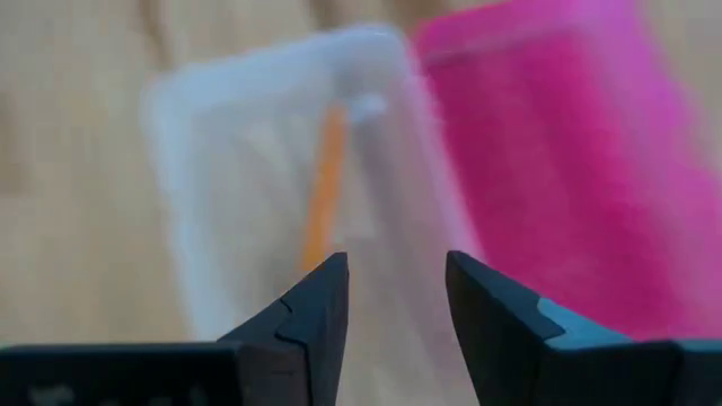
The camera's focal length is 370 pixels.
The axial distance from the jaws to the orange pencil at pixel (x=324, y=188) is 11.0 cm.
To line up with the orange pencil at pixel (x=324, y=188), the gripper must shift left.
